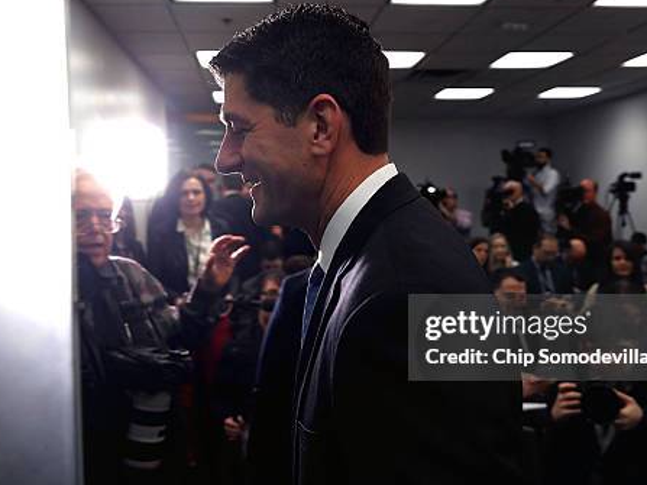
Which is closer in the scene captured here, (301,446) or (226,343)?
(301,446)

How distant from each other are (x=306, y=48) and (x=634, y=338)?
220 centimetres

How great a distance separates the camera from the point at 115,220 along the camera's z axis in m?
2.51

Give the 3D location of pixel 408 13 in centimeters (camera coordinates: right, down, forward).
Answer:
(54, -145, 448)

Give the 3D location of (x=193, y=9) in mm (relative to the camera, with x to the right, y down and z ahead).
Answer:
(-789, -1411, 4280)

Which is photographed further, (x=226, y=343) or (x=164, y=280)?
(x=164, y=280)

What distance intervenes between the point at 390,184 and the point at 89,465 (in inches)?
71.7

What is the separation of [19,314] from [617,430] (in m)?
1.78

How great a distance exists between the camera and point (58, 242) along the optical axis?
1.74 meters

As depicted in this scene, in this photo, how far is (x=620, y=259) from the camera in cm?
409

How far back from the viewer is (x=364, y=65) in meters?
0.79

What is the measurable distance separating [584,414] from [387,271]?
1.74 metres

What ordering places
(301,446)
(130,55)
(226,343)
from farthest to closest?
(130,55)
(226,343)
(301,446)

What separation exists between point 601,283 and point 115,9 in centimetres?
335

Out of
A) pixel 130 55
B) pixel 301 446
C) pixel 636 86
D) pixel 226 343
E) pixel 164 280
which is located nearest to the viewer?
pixel 301 446

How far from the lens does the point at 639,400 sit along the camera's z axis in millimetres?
2197

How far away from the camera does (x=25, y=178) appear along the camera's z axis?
1.72m

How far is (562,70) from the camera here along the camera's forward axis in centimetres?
657

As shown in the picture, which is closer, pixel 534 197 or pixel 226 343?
pixel 226 343

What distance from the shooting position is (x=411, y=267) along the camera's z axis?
64 cm

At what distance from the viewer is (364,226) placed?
738mm

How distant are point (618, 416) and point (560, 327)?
32.9 inches

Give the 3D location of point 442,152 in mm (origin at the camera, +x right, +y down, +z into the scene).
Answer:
(1702, -1287, 10122)
